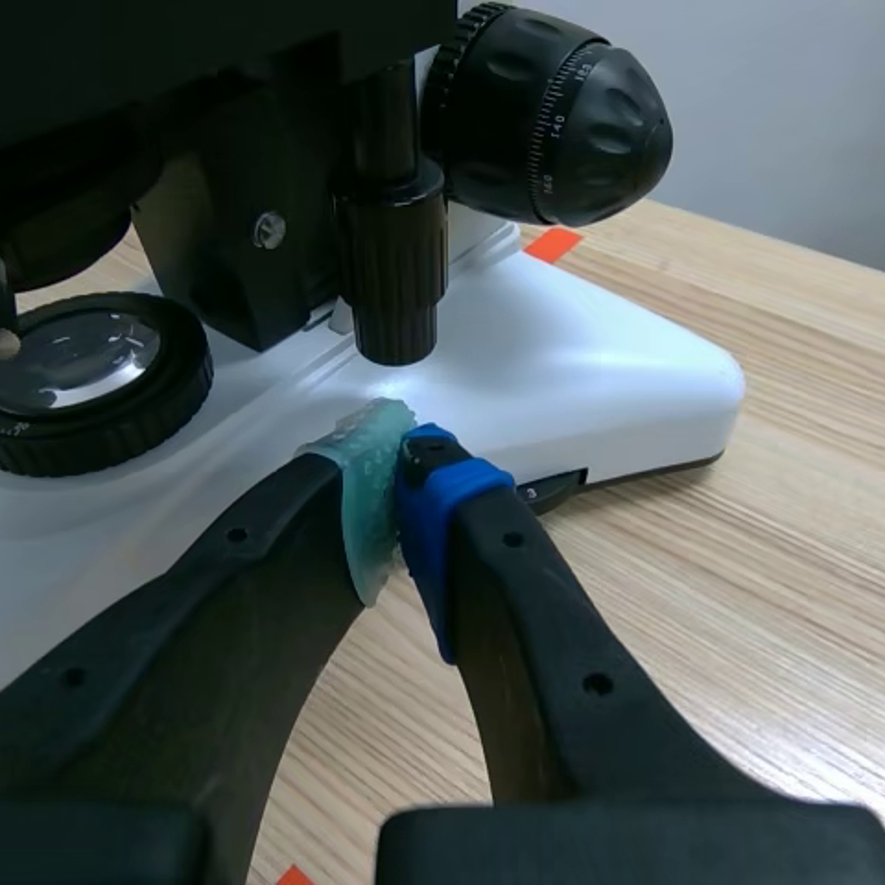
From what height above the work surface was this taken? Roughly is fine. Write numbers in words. twenty-one centimetres
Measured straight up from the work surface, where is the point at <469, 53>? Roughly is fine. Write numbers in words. fifteen centimetres
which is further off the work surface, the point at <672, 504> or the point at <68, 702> the point at <68, 702>
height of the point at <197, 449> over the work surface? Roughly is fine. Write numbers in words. seven centimetres
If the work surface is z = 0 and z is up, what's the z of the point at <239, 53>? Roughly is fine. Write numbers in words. seventeen centimetres
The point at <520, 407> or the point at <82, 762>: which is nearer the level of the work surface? the point at <520, 407>
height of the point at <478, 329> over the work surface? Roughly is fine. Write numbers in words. six centimetres
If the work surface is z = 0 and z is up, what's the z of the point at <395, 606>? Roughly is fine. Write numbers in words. zero centimetres
